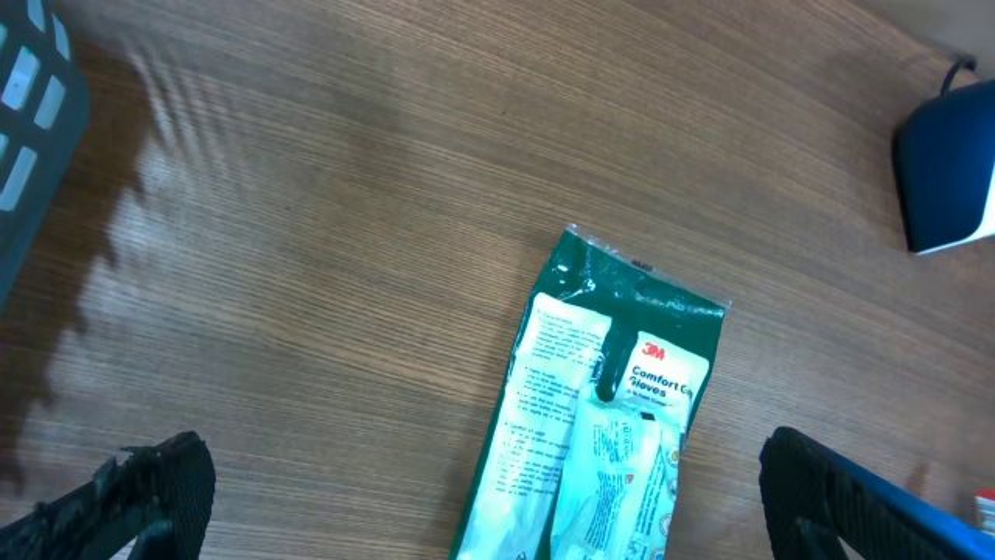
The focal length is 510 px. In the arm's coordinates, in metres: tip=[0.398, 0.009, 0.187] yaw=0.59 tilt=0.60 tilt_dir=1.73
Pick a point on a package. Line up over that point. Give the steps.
Package: at (619, 332)
Spot straight below the gripper: (401, 367)
Error right in the image ≈ 0.132 m
Error up in the image ≈ 0.020 m
Image right, in the arm's axes = (cos(yaw), sin(yaw)) = (cos(0.59), sin(0.59)) = (0.831, 0.556)
Image up, in the arm's axes = (-sin(yaw), cos(yaw)) = (-0.556, 0.831)
Move = error right * image right + error up * image up = 0.132 * (0.831, 0.556) + 0.020 * (-0.556, 0.831) = (0.099, 0.090) m
Target = tip + move = (0.398, 0.009) + (0.099, 0.090) = (0.497, 0.099) m
Distance to move = sqrt(0.099^2 + 0.090^2) = 0.134 m
Lined up before the move (within 0.02 m)? 0.134 >= 0.02, so no
